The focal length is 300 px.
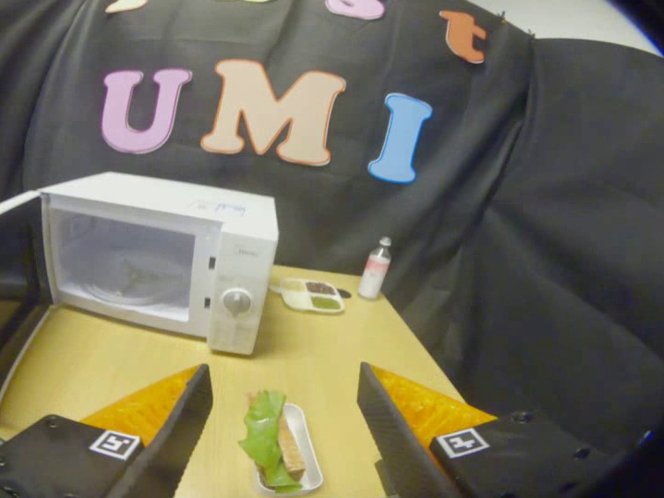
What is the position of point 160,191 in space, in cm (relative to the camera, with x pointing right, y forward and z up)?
(-33.8, 51.1, 13.1)

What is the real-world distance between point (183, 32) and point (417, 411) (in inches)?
39.97

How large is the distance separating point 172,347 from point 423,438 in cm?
49.6

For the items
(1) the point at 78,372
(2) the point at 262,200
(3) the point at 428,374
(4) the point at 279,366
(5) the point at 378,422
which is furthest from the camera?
(2) the point at 262,200

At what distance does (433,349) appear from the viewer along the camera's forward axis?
1109mm

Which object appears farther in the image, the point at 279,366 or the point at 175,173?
the point at 175,173

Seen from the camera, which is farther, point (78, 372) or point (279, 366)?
point (279, 366)

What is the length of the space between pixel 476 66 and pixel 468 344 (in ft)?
3.66

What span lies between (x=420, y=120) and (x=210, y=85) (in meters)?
0.63

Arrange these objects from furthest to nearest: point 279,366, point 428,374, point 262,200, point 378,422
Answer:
point 262,200
point 428,374
point 279,366
point 378,422

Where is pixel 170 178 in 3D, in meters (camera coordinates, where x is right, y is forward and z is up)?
(-0.454, 0.735, 0.230)

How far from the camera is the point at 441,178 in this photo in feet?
2.94

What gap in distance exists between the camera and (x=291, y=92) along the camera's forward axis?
0.71 meters

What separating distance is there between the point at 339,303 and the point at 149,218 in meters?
0.54

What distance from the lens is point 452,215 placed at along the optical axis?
38.56 inches

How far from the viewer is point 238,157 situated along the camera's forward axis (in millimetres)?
759

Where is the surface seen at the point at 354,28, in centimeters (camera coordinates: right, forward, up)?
(10.5, 65.5, 74.9)

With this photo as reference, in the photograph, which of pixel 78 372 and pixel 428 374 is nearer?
pixel 78 372

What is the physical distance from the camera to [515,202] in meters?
0.86

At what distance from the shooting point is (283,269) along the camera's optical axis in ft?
2.97

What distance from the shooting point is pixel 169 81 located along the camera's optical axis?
616 mm

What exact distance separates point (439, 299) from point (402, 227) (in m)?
0.38

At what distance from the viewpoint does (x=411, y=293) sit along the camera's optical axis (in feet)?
3.55
